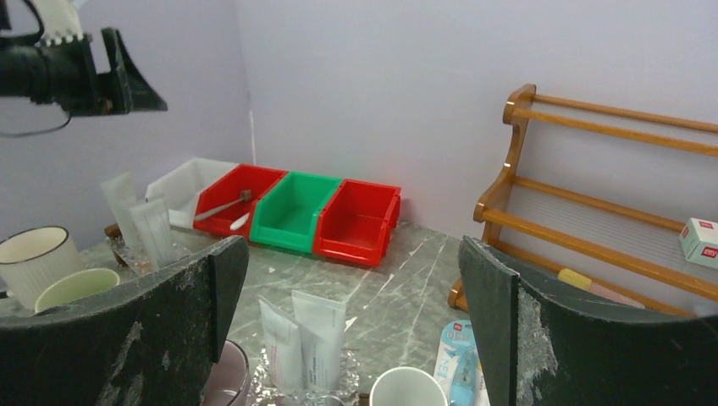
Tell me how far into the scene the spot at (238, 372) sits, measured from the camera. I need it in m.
0.380 m
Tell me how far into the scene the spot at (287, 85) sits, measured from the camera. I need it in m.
0.822 m
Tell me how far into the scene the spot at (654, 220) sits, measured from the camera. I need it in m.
0.494 m
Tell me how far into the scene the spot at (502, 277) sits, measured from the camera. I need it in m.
0.101 m
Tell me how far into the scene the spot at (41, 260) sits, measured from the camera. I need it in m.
0.499 m
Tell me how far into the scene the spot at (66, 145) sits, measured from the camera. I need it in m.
0.618 m
